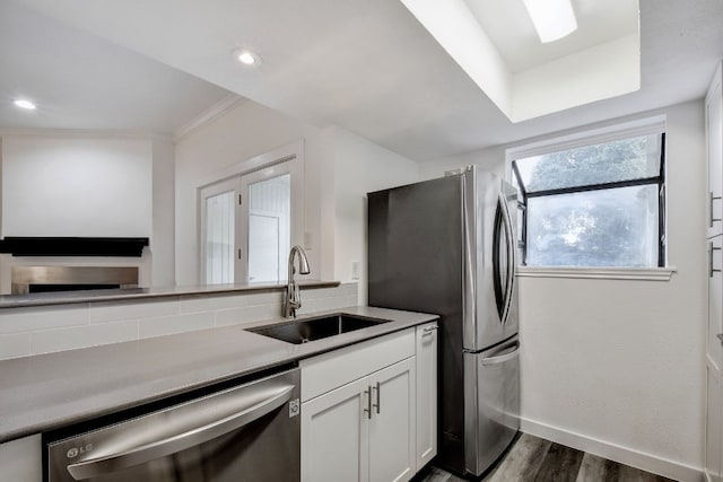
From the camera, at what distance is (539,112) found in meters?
2.07

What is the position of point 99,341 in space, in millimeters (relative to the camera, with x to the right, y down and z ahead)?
(-1002, 385, 1273)

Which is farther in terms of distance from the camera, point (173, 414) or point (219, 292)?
point (219, 292)

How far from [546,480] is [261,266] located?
2.47 metres

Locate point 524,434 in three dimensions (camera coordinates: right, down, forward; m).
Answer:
(1.13, 1.34, 2.30)

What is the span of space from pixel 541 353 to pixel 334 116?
2101mm

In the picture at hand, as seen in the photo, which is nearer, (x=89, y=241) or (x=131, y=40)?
(x=131, y=40)

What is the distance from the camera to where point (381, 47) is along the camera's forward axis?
1406 mm

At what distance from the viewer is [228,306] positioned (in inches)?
65.7

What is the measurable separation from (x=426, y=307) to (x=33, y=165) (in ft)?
15.0

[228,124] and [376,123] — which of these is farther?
[228,124]

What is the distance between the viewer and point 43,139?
3.77 metres

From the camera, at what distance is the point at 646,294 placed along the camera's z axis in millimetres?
1928

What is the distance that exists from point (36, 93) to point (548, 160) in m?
4.39

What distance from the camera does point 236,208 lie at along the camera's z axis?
3.22 m

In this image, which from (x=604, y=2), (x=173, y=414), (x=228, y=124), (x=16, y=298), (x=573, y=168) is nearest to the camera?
(x=173, y=414)

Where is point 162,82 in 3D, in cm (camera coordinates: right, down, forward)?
(-167, -133, 279)

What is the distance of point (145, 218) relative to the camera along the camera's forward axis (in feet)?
12.8

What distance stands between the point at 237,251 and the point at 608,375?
9.91 ft

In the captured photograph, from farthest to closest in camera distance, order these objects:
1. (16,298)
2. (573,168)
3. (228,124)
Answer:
(228,124)
(573,168)
(16,298)

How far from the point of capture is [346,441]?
53.4 inches

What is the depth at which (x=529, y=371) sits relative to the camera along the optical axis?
2320 millimetres

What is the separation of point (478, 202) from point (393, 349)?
933 millimetres
